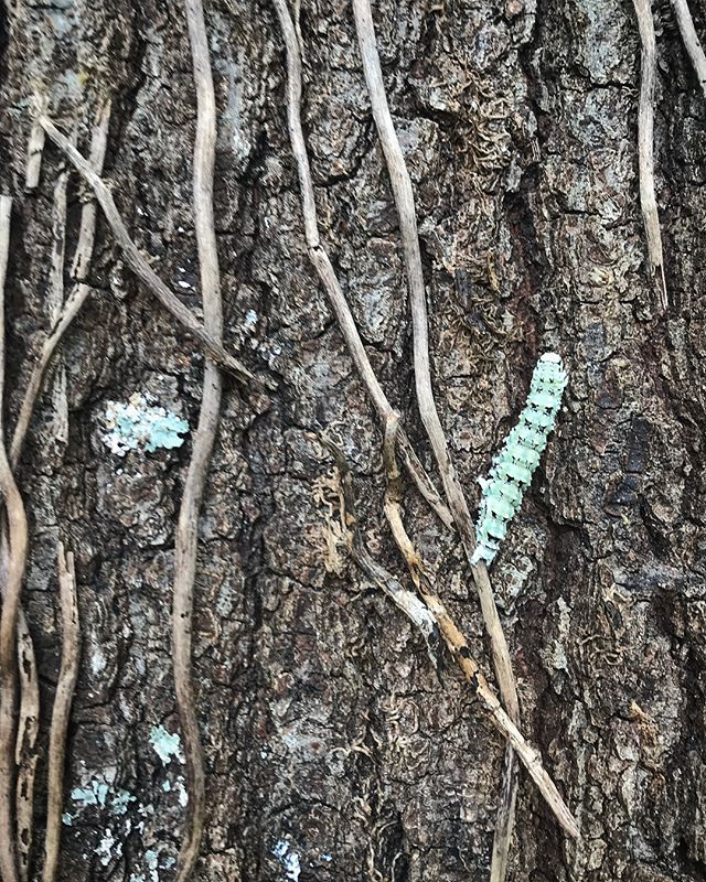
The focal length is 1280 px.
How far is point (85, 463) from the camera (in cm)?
25.1
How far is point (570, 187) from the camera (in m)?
0.25
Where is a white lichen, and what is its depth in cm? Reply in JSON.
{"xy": [141, 427], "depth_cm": 25.0}
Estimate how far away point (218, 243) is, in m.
0.25
